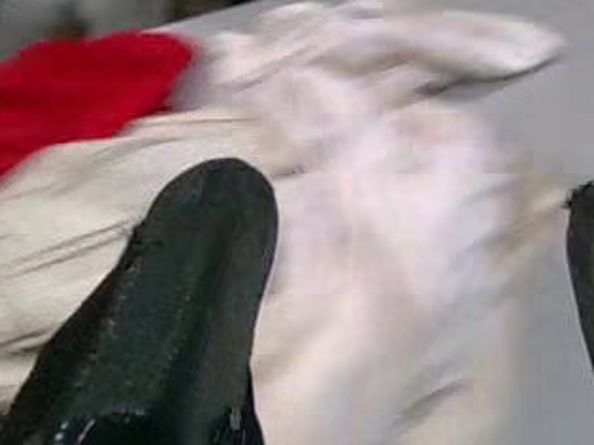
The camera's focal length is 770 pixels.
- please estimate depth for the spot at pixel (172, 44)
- Its depth is about 589 millimeters.
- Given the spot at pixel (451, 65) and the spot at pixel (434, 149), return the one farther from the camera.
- That would be the spot at pixel (451, 65).
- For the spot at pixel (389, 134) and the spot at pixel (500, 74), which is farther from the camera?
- Farther: the spot at pixel (500, 74)
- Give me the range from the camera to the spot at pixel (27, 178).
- I'd say 330 millimeters.
